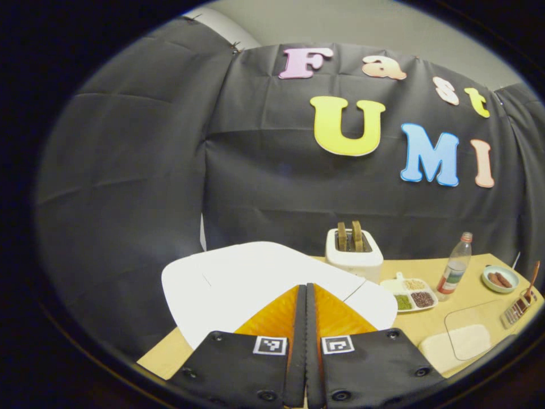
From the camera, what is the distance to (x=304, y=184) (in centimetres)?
75.7

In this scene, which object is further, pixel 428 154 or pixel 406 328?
pixel 428 154

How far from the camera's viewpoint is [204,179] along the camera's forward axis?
2.990 feet

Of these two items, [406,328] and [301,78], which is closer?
[406,328]

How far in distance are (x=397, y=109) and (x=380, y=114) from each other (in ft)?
0.340

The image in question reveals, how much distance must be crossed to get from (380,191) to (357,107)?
458mm

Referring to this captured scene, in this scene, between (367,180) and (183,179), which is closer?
(367,180)

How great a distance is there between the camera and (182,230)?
815 mm

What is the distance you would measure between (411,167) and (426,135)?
0.216 m

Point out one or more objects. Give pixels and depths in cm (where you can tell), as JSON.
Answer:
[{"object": "bottle", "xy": [454, 271]}, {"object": "holder", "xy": [518, 307]}, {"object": "white toaster", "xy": [355, 254], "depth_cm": 37.1}, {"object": "white rice cooker", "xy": [245, 278]}, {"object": "clear-lidded rice box", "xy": [464, 341]}]

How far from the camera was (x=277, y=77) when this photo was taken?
748 millimetres

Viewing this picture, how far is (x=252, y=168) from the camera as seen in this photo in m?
0.809

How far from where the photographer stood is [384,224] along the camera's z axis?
2.252 ft

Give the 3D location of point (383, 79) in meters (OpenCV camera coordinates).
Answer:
(0.515, -0.735, 0.572)

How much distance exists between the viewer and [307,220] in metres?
0.783

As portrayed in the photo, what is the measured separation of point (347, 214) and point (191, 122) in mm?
900

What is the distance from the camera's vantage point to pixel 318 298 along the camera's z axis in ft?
0.375

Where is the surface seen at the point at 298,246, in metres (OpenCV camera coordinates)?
(0.117, 0.225, 0.819)
